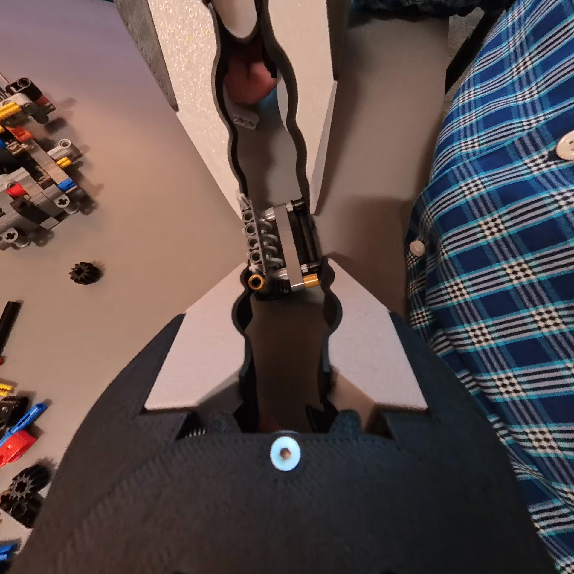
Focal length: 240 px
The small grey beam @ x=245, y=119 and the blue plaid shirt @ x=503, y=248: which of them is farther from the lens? The small grey beam.
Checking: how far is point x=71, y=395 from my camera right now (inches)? ~5.2in.
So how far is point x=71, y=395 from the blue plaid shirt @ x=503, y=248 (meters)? ~0.220m.
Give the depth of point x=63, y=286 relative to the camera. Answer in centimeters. ~14.5cm.
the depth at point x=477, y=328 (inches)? ~3.9in.
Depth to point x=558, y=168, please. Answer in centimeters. ~8.7cm.
